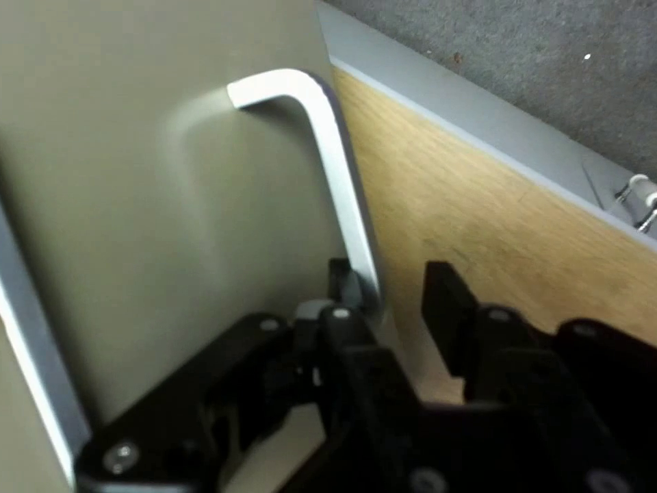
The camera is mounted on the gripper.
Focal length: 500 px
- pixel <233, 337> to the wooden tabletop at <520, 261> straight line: 30 cm
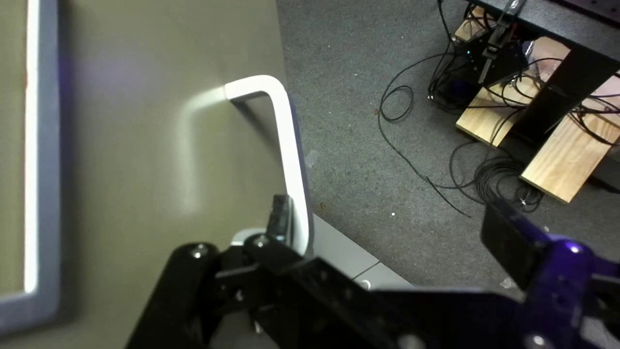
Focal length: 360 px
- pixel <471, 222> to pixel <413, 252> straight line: 22 cm
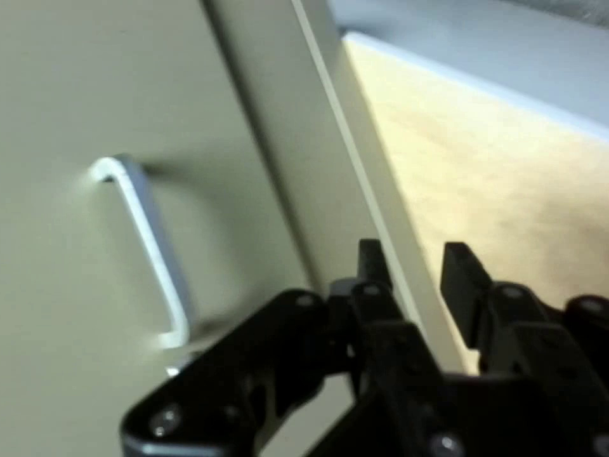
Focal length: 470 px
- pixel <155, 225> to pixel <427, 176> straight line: 23 cm
